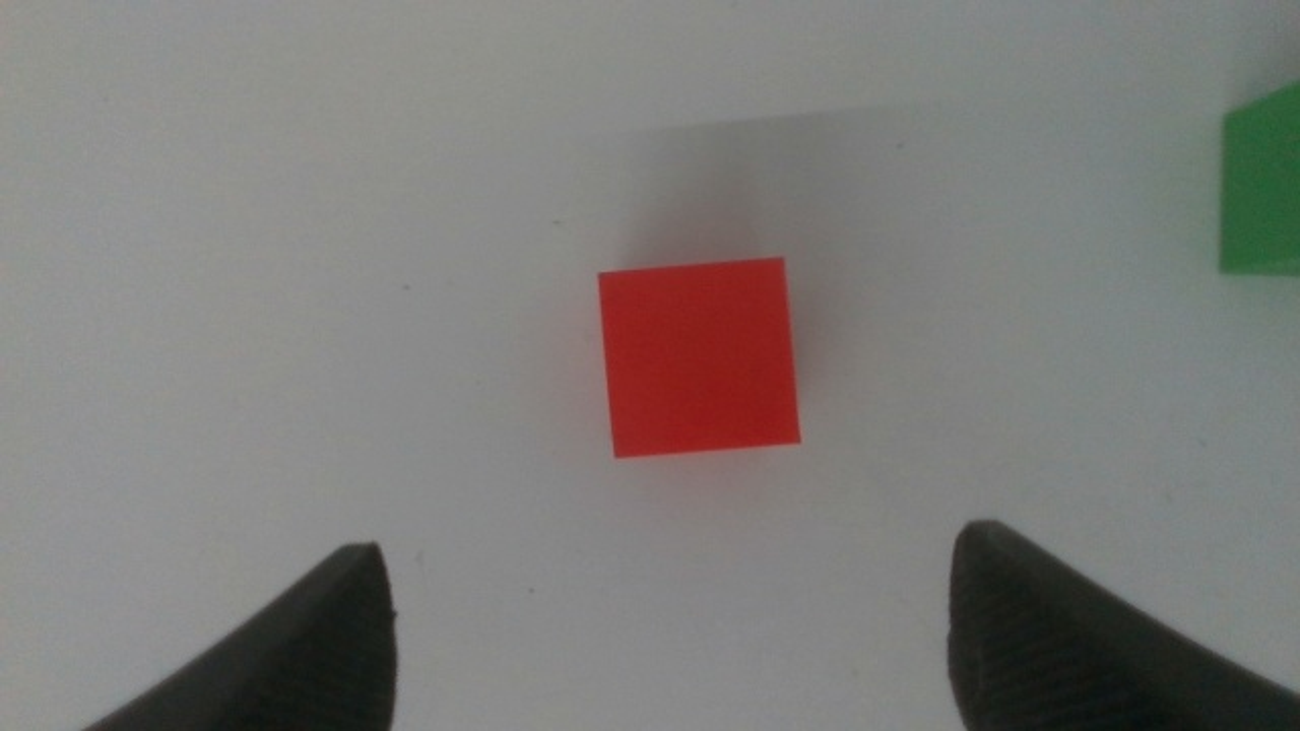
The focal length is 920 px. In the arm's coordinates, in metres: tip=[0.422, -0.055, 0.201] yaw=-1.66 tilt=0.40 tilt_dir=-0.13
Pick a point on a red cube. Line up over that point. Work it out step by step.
Red cube: pixel (697, 356)
Spot straight below the gripper: (659, 486)
Offset right in the picture: about 0.011 m
Offset up in the picture: about 0.038 m
Picture right, in the arm's axes = (cos(yaw), sin(yaw)) = (cos(-1.66), sin(-1.66)) = (-0.089, -0.996)
Picture up, in the arm's axes = (-sin(yaw), cos(yaw)) = (0.996, -0.089)
Move = offset right * picture right + offset up * picture up = 0.011 * (-0.089, -0.996) + 0.038 * (0.996, -0.089) = (0.037, -0.014) m
Target = tip + move = (0.422, -0.055) + (0.037, -0.014) = (0.459, -0.069) m
Length of the move = sqrt(0.037^2 + (-0.014)^2) = 0.040 m
Lined up to begin with (within 0.02 m)? 0.040 >= 0.02, so no
